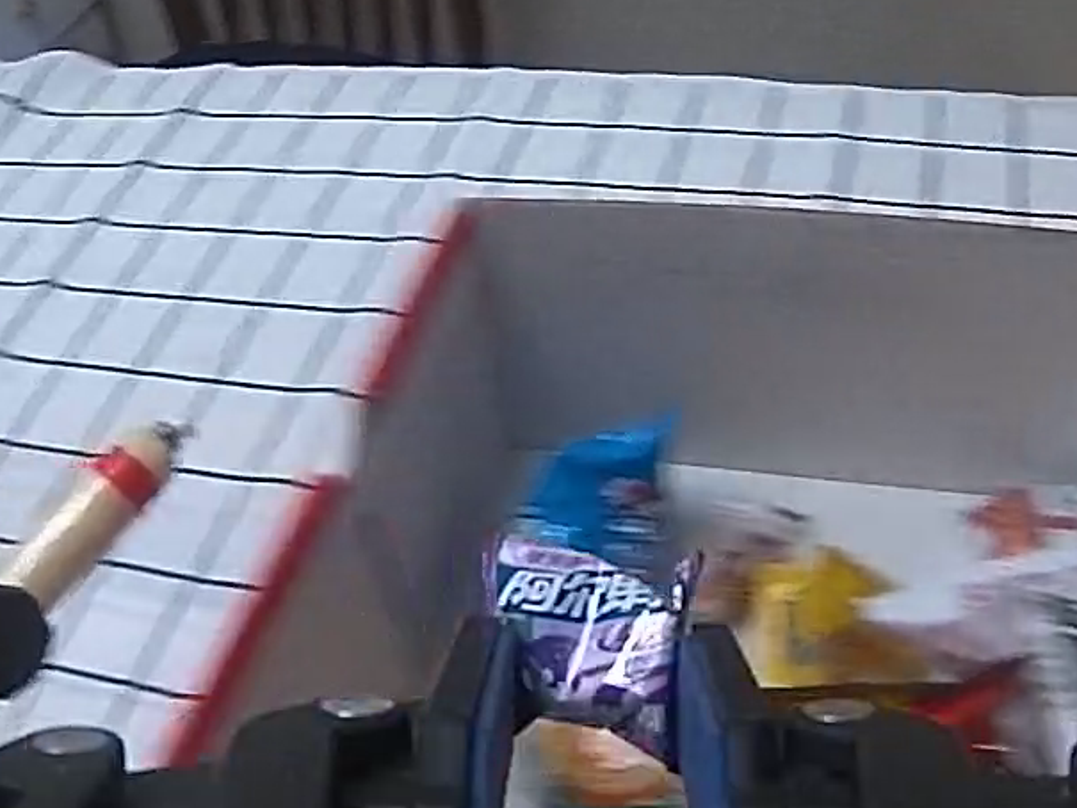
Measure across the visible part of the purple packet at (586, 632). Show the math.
True size ≈ 2.0 cm
Endpoints: (570, 721), (600, 561)
Apparent size = √((600 - 570)² + (721 - 561)²) = 163 px
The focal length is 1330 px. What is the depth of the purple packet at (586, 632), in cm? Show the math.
Depth = focal length · true size / apparent size = 1330 · 2.0 / 163 = 16.3 cm
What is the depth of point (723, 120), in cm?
62.4
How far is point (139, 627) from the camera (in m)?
0.43
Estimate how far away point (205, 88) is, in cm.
71.0
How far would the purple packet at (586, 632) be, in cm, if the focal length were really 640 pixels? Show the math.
Depth = focal length · true size / apparent size = 640 · 2.0 / 163 = 7.9 cm
